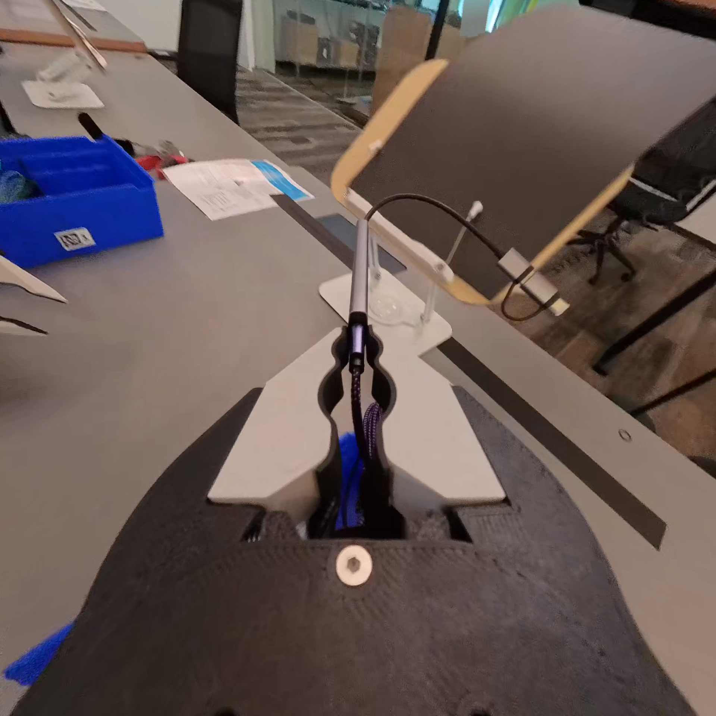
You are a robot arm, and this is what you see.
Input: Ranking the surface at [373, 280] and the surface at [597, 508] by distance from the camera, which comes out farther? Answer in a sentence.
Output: Looking at the surface at [373, 280] and the surface at [597, 508], the one further back is the surface at [373, 280].
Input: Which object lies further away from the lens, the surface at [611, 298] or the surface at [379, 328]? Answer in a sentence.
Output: Seen from the camera, of the surface at [611, 298] and the surface at [379, 328] the further one is the surface at [611, 298].
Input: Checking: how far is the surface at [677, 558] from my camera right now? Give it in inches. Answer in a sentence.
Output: The camera is separated from the surface at [677, 558] by 14.8 inches.
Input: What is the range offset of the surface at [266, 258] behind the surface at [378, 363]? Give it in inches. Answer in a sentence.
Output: Along the optical axis, the surface at [266, 258] is offset behind the surface at [378, 363] by 19.4 inches.
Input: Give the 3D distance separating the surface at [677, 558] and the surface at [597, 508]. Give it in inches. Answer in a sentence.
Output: Measured in 3D, the distance from the surface at [677, 558] to the surface at [597, 508] is 4.0 inches.
